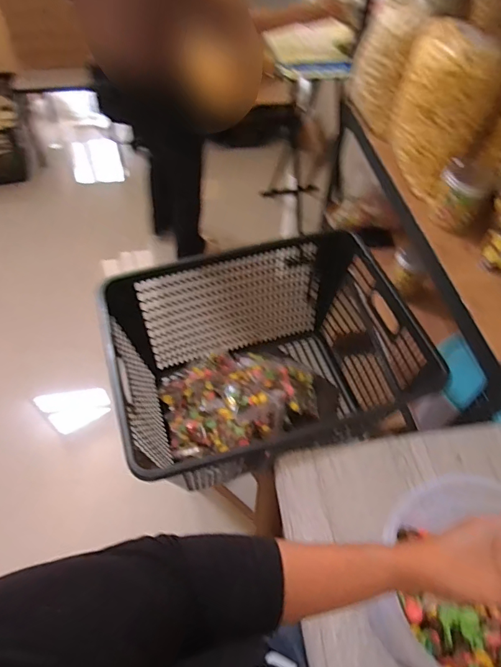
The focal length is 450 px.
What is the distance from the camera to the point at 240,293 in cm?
102.6

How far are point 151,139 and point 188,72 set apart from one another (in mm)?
290

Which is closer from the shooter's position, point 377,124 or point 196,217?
point 377,124

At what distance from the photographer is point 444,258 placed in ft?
2.86

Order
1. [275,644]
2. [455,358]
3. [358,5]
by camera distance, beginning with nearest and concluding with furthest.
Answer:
[275,644]
[455,358]
[358,5]

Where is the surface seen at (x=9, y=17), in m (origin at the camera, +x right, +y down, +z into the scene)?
(-0.980, -1.285, 1.826)

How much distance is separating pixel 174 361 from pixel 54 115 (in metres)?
2.03

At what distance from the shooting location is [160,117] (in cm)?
160.4

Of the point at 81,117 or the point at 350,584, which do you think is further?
the point at 81,117

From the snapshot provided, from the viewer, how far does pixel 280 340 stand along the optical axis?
1158mm

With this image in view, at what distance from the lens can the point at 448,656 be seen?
501 millimetres

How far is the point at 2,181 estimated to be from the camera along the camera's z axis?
2355 millimetres

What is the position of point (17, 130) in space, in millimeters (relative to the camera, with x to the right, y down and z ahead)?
(-1129, -985, 2178)

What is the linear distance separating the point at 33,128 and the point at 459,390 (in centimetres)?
243.0

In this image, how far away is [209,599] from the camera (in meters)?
0.36

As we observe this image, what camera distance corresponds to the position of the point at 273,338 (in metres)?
1.15

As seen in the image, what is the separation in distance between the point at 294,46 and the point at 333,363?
0.89 meters

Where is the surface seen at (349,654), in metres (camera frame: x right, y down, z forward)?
(0.126, 0.407, 0.570)

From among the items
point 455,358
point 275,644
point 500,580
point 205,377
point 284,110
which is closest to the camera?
point 500,580

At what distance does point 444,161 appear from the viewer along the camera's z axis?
34.07 inches

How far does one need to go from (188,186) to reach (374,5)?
90.5 cm

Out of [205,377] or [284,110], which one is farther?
[284,110]

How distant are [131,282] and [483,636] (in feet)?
2.57
